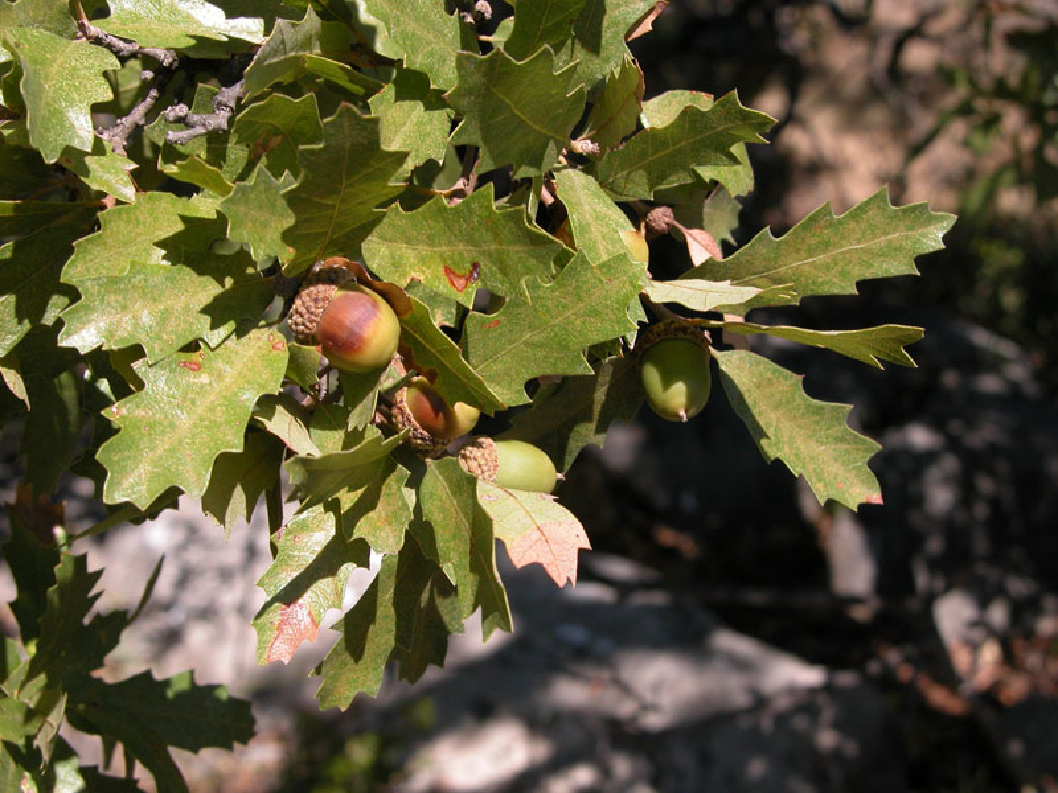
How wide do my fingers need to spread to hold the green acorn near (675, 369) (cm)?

Probably around 1.3 cm.

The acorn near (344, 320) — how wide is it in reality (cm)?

The acorn near (344, 320): about 1.3 cm.

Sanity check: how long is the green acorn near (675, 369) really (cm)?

Roughly 1.9 cm at its longest.

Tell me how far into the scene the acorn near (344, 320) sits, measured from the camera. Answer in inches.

That's 9.1 in.

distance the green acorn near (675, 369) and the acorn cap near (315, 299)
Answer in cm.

About 7.2 cm, straight-line.

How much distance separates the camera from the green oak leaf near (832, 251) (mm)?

The camera is 263 mm from the green oak leaf near (832, 251).

